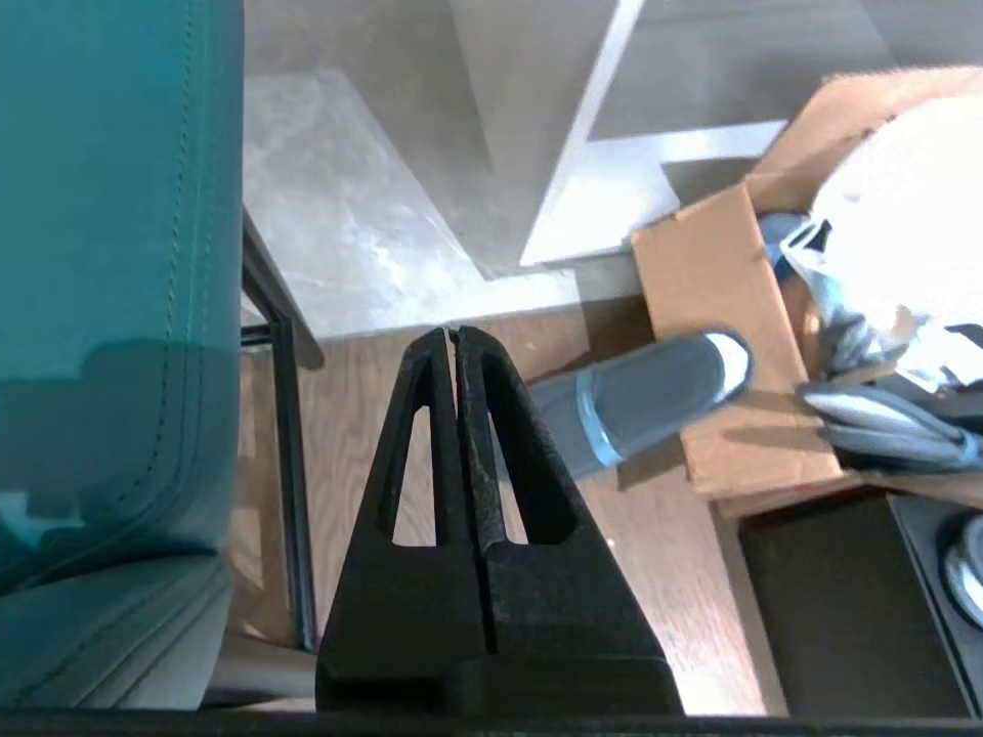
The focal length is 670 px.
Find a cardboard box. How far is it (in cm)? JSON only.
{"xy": [717, 270], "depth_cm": 63.3}
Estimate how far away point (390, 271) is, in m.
0.858
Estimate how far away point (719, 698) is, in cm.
65.9
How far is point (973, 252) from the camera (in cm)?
54.7
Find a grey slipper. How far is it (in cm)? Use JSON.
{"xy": [638, 393], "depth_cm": 63.5}
